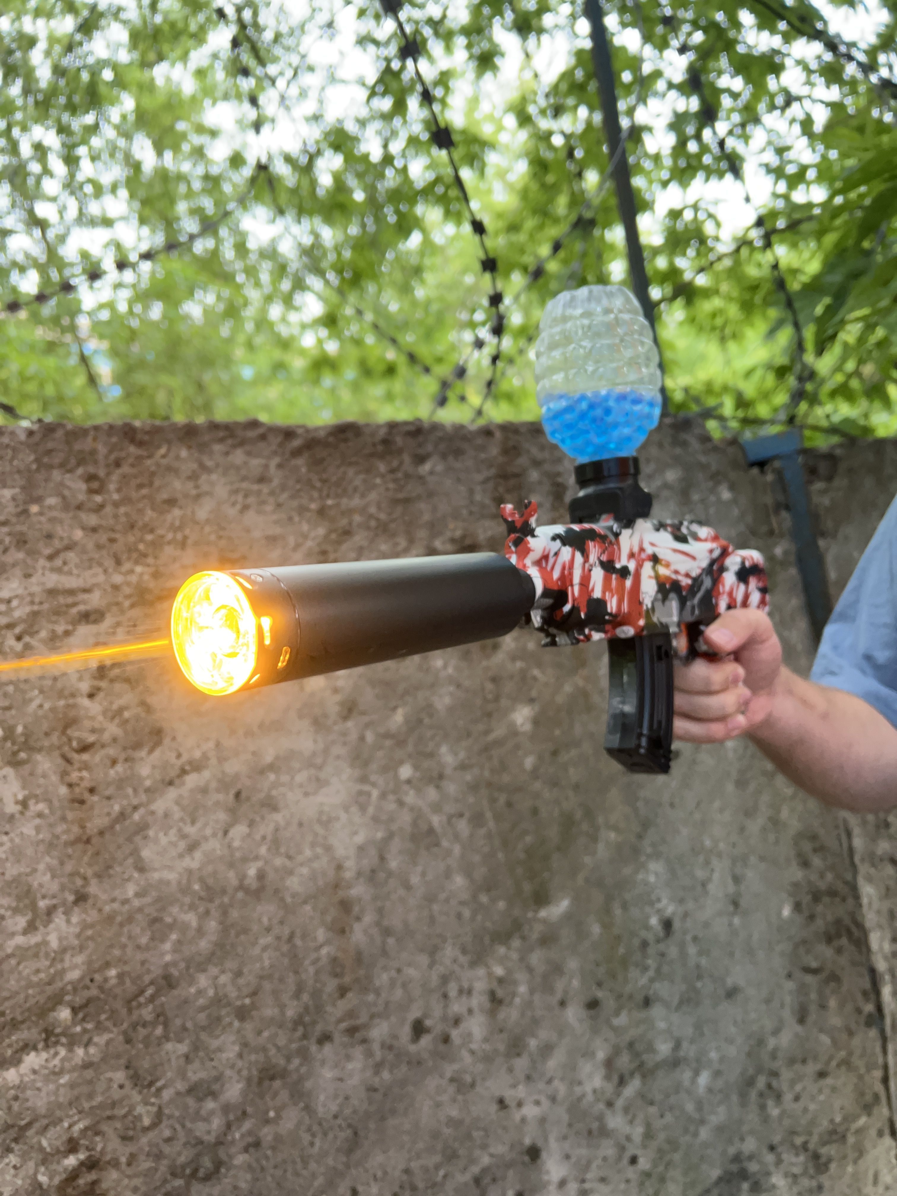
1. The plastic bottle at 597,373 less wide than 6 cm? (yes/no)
No
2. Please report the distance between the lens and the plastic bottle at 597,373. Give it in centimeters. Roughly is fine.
Close to 84 cm.
